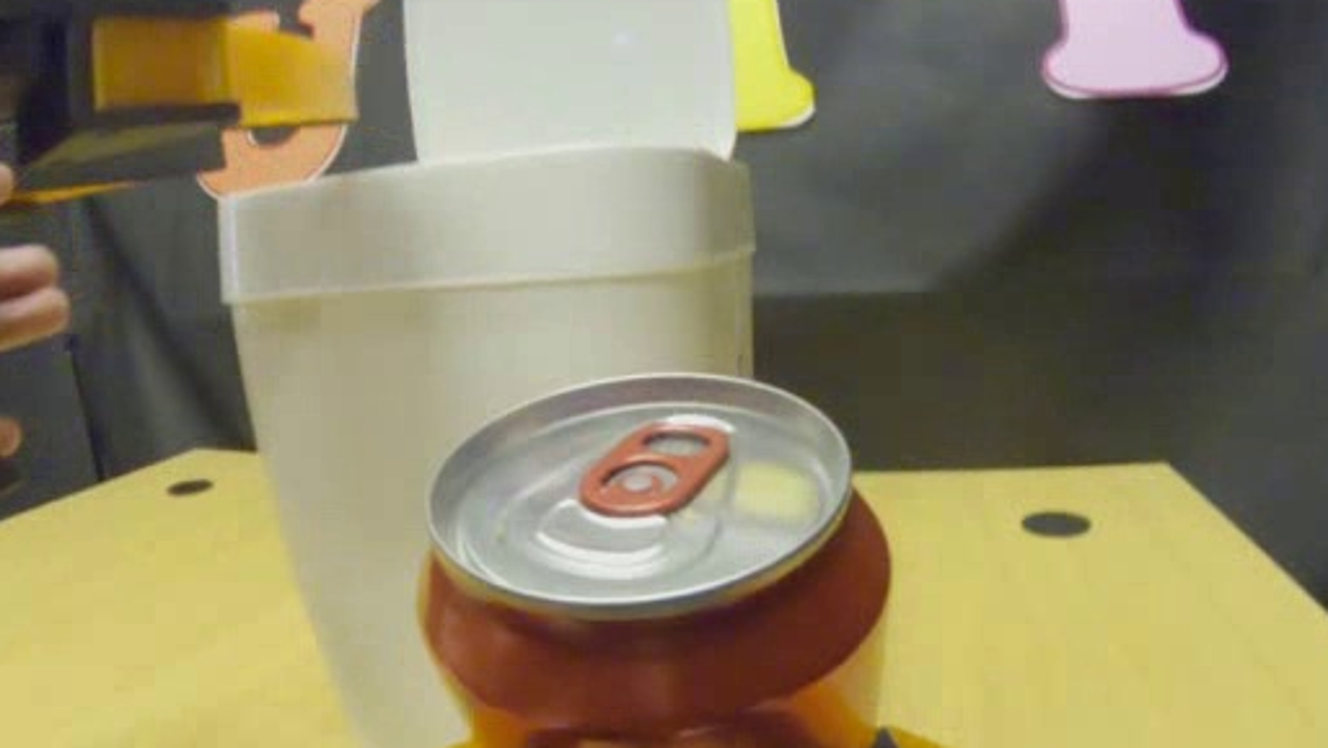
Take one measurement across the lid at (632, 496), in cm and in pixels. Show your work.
Real size ~ 5.1 cm
Endpoints: (431, 496), (847, 496)
Apparent size = 847 - 431 = 416 px
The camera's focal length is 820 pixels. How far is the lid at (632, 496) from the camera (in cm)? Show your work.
Distance = focal length * real size / apparent size = 820 * 5.1 / 416 = 10.1 cm
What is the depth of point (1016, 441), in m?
0.703
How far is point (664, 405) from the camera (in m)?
0.115
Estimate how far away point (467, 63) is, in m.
0.433
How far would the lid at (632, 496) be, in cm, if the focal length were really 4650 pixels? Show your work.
Distance = focal length * real size / apparent size = 4650 * 5.1 / 416 = 57.0 cm
